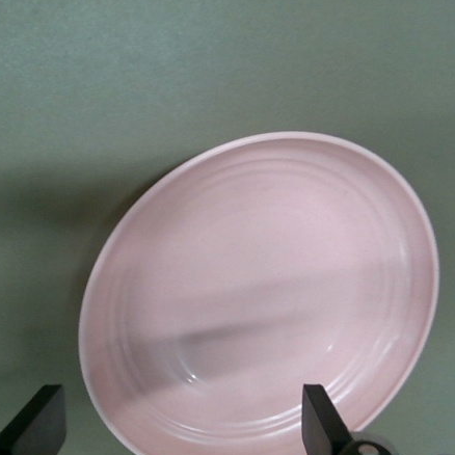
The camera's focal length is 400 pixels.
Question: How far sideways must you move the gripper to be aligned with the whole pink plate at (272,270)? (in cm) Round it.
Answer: right: 4

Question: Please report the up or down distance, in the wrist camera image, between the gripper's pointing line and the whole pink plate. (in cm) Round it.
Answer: up: 4

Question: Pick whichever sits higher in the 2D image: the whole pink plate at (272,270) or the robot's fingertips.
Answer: the whole pink plate at (272,270)

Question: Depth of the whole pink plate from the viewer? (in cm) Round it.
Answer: 22

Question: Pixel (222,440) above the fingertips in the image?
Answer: no

